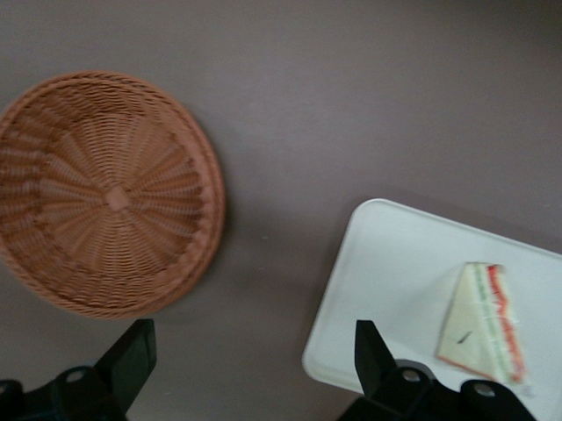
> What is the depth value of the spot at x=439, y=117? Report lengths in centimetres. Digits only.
42.6
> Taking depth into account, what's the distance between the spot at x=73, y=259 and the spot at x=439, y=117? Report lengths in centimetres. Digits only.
51.2
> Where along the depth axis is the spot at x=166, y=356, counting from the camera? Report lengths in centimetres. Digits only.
48.4
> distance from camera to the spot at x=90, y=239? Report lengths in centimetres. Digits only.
44.9
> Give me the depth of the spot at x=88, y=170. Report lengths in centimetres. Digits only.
43.7
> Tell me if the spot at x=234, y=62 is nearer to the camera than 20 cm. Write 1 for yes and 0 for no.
0
